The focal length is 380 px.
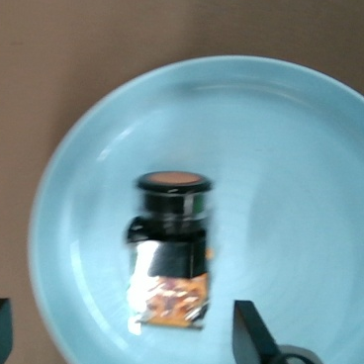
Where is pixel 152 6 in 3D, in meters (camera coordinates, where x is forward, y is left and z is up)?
(0.178, 0.014, 0.083)

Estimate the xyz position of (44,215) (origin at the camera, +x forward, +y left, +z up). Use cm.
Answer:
(18.2, 6.7, -1.6)

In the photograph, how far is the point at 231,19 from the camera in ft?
0.582

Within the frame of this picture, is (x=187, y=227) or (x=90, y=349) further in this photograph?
(x=90, y=349)

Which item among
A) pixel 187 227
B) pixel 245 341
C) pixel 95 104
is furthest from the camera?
pixel 95 104

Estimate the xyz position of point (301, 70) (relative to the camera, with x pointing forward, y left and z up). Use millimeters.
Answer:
(162, -49, 46)

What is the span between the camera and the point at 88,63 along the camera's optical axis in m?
0.184

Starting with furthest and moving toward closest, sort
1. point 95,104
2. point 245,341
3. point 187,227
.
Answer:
point 95,104 → point 187,227 → point 245,341

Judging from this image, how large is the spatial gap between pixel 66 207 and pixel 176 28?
0.330 ft

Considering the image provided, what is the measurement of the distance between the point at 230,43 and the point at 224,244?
3.72 inches

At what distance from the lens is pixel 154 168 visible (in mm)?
182

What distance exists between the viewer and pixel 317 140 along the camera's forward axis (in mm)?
175

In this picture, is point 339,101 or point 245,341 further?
point 339,101

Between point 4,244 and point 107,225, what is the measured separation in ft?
0.208

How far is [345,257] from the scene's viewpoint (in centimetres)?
18.5

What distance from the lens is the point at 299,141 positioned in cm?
17.5

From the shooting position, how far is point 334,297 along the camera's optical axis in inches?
7.45

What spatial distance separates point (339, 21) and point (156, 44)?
8.2cm

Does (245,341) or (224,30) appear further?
(224,30)

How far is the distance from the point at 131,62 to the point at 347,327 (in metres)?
0.164

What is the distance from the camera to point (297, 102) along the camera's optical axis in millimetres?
171

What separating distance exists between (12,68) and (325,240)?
174 millimetres

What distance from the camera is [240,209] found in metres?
0.184
